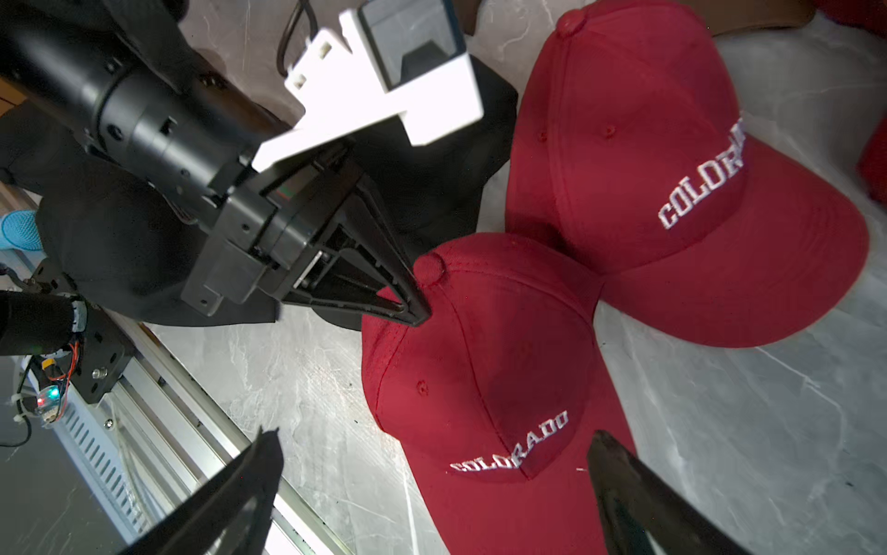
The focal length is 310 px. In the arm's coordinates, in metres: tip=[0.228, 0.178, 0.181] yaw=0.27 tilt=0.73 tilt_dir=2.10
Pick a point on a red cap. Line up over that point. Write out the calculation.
Red cap: pixel (488, 386)
Spot straight below the gripper: (466, 408)
Error right in the image ≈ 0.012 m
Error up in the image ≈ 0.010 m
Image right, in the arm's axes = (cos(yaw), sin(yaw)) = (cos(0.27), sin(0.27)) = (0.964, 0.267)
Image up, in the arm's axes = (-sin(yaw), cos(yaw)) = (-0.267, 0.964)
Move = error right × image right + error up × image up = 0.012 × (0.964, 0.267) + 0.010 × (-0.267, 0.964) = (0.009, 0.013) m
New position = tip + move = (0.228, 0.178) + (0.009, 0.013) = (0.237, 0.191) m
Distance to move = √(0.009² + 0.013²) = 0.016 m
Lined up to begin with (within 0.02 m)? 0.016 < 0.02, so yes
